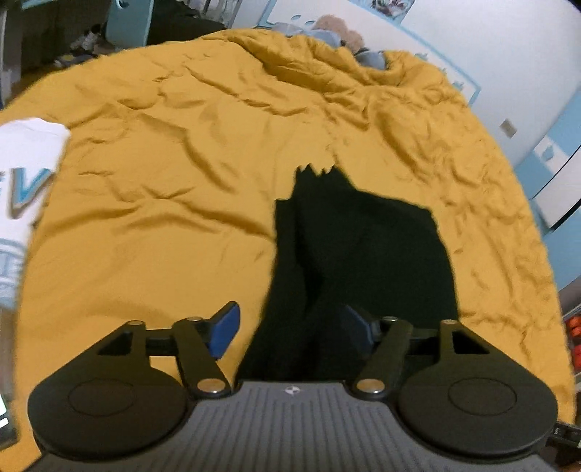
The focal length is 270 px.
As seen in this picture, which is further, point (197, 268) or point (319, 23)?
point (319, 23)

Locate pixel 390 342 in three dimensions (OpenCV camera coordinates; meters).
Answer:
(0.033, 0.033, 0.081)

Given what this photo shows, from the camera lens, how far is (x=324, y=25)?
4.123ft

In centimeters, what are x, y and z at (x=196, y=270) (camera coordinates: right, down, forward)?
(-8.4, 2.4, 23.0)

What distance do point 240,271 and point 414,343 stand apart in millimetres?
188

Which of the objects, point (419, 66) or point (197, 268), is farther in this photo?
point (419, 66)

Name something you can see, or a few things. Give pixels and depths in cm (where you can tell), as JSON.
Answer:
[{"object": "black garment", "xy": [363, 261]}, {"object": "plush toy", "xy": [352, 40], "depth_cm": 127.2}, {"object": "mustard bedspread", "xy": [181, 225], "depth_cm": 25.5}]

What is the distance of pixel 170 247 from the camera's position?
233 millimetres

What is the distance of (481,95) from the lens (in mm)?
1443

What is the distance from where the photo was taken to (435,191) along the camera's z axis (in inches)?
23.85

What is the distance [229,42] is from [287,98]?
316 mm

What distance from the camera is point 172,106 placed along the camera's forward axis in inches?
14.41

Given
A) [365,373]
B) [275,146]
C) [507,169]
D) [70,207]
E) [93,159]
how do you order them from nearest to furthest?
[365,373] → [70,207] → [93,159] → [275,146] → [507,169]

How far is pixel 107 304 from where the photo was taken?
17.4 centimetres

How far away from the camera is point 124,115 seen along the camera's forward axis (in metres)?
0.32

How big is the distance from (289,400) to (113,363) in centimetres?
5.1

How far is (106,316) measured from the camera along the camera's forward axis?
0.17 meters
